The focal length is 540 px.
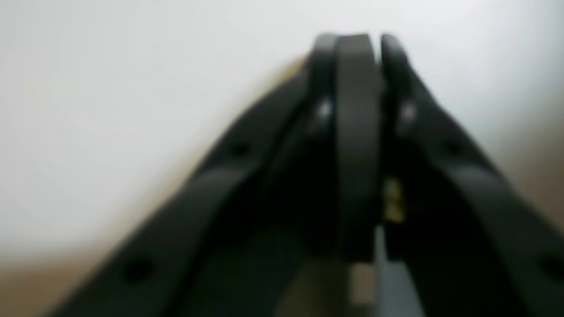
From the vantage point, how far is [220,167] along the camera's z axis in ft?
0.28

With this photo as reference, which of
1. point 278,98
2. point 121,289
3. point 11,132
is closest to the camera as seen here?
point 121,289

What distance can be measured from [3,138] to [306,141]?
0.276 feet

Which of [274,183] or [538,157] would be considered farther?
[538,157]

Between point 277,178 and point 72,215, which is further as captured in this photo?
point 72,215

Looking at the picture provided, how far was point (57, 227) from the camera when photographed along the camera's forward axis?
0.14 m

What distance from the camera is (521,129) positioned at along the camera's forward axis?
12.0cm

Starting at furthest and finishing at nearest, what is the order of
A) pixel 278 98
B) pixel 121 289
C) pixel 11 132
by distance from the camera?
1. pixel 11 132
2. pixel 278 98
3. pixel 121 289

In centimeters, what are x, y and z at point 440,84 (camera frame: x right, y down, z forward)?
(3.7, -1.7, 12.1)

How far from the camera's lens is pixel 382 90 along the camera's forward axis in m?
0.10

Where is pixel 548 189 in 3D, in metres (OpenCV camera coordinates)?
(0.063, 0.007, 0.122)

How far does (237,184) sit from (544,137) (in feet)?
0.26

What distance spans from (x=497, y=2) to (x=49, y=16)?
0.10 m

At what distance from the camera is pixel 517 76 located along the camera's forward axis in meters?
0.12

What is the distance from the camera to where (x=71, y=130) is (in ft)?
0.45

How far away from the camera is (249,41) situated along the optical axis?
0.411 feet

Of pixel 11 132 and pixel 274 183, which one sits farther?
pixel 11 132

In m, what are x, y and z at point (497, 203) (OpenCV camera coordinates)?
(0.030, 0.006, 0.072)

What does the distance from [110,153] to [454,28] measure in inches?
3.43

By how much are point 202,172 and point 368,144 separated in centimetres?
3.0

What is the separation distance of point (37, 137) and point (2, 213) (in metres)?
0.02

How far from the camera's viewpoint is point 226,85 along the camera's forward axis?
0.13m

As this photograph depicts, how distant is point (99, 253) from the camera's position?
0.467ft
